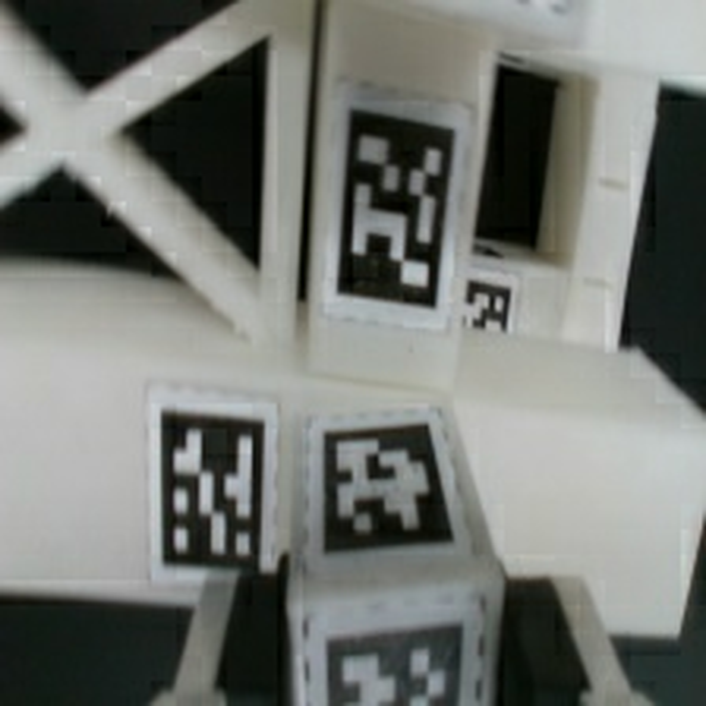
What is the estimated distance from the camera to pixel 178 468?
0.099 m

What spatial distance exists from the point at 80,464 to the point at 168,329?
2.2 cm

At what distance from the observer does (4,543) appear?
9.9 cm

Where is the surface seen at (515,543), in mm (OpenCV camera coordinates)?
(35, 24, 110)

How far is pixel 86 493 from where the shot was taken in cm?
9.8

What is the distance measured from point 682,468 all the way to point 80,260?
0.196 metres

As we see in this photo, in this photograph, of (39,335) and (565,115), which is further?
(565,115)

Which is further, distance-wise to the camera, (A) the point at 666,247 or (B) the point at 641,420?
(A) the point at 666,247

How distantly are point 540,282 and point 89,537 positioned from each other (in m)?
0.146

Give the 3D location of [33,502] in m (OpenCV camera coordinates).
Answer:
(-0.064, 0.017, 0.098)

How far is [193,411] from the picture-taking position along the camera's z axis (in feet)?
0.319

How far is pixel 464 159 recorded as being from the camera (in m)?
0.091

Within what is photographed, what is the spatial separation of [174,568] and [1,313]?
4.2 cm

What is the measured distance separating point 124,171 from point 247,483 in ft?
0.136

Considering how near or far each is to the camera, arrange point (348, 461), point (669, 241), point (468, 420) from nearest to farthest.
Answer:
1. point (348, 461)
2. point (468, 420)
3. point (669, 241)

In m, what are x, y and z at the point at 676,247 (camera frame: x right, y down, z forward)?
(0.131, -0.023, 0.205)

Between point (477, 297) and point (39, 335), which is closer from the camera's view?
point (39, 335)

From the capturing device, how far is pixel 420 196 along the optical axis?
9.2 centimetres

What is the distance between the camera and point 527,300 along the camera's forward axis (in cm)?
17.9

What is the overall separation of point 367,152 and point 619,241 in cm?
11.9

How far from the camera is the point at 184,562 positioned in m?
0.103

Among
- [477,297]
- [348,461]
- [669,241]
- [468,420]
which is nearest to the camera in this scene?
[348,461]

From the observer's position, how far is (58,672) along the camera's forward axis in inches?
8.65
